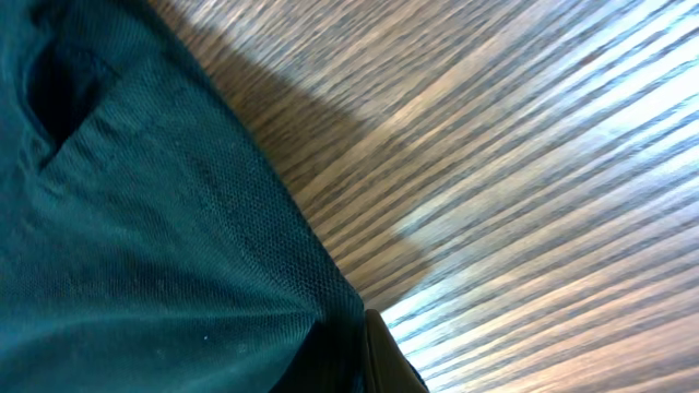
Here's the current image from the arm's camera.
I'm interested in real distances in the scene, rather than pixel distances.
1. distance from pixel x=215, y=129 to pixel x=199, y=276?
I'd say 4.8 cm.
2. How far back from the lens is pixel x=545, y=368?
I'd say 12.4 cm.
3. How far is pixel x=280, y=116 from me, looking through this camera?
Maybe 9.2 cm.
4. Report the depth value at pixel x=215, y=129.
The camera is 9.2 cm from pixel x=215, y=129.
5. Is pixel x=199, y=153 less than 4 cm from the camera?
no
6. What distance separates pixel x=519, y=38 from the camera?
Approximately 7.7 cm.
